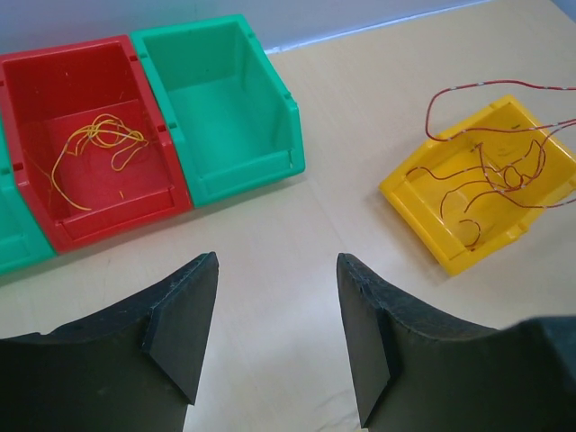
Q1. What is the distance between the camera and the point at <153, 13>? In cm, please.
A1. From where the picture was taken, the point at <153, 13> is about 36.4 centimetres away.

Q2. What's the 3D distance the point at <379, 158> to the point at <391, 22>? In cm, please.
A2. Going straight from the point at <379, 158> to the point at <391, 22> covers 26.4 centimetres.

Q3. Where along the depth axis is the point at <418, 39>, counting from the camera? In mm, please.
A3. In camera coordinates, the point at <418, 39> has a depth of 533 millimetres.

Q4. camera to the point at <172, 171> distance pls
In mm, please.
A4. The point at <172, 171> has a depth from the camera of 311 millimetres.

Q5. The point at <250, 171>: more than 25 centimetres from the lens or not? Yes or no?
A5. Yes.

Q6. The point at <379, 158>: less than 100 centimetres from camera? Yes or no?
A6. Yes.

